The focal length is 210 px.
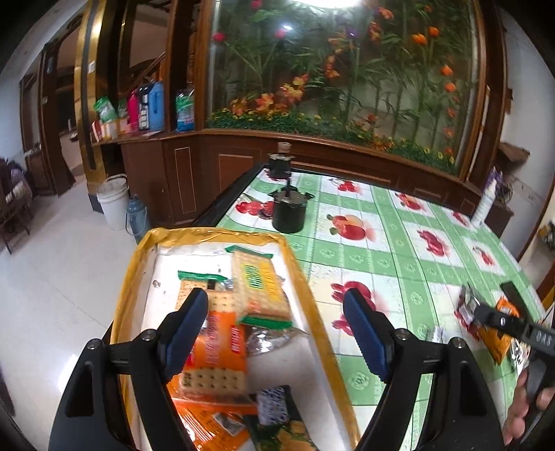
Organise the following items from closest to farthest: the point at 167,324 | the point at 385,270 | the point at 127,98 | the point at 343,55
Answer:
the point at 167,324 → the point at 385,270 → the point at 343,55 → the point at 127,98

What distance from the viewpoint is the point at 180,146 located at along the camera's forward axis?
1179mm

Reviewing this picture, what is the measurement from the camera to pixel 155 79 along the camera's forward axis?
3.587 feet

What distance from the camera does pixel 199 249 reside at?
0.912 ft

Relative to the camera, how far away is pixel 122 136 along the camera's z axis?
3.915 feet

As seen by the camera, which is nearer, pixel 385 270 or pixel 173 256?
pixel 173 256

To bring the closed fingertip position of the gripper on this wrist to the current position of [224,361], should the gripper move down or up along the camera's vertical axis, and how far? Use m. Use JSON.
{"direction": "down", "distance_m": 0.071}

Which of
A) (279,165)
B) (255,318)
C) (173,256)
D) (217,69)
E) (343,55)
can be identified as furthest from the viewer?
(217,69)

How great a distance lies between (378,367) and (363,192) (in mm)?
538

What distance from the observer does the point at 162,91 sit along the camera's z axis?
1.038 meters

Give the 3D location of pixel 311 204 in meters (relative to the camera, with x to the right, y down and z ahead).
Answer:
(0.078, -0.061, 0.455)

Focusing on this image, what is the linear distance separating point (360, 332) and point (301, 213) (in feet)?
0.913

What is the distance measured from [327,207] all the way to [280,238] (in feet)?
0.658

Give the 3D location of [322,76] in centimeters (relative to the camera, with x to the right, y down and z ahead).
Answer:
(26.3, -88.6, 94.4)

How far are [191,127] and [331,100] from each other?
0.890 meters

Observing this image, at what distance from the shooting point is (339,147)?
1.119 meters

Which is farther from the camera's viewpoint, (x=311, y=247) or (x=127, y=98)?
(x=127, y=98)

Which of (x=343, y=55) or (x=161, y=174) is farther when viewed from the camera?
(x=161, y=174)

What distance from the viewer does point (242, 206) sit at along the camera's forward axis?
41.4 cm

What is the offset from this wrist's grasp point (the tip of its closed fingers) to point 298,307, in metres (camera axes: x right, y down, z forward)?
(0.026, 0.048, 0.096)

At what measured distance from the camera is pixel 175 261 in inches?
10.43

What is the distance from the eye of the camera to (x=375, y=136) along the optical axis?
1.098 meters

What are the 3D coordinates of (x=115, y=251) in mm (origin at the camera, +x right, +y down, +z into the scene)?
(-1214, 140, 1276)

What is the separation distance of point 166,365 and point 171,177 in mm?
1440

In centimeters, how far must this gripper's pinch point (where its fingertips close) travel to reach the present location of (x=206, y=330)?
8.6

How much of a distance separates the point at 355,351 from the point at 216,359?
15.0 cm

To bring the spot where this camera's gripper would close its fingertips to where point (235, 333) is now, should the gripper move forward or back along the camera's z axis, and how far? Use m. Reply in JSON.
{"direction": "forward", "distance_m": 0.040}
